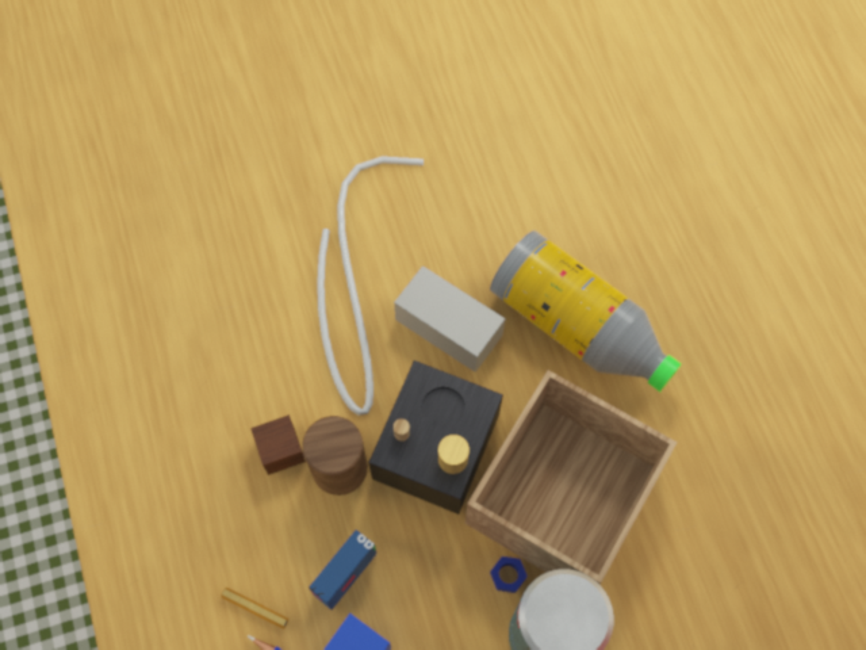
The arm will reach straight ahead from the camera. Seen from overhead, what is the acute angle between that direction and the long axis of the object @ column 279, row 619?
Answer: 64°
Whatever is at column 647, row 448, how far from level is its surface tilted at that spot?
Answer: 90°
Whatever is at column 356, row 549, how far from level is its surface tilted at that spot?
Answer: 0°
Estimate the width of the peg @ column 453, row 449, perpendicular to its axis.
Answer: 0.023 metres
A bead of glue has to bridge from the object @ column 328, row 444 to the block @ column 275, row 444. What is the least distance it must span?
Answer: 0.005 metres
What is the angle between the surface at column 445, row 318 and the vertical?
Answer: 90°
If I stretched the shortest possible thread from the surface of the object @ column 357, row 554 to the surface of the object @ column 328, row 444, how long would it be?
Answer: 0.039 metres
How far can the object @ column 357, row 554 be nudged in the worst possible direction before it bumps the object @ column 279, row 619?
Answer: 0.026 metres
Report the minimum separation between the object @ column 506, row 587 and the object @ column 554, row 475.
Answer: 0.004 metres
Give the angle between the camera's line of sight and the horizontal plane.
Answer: 68°
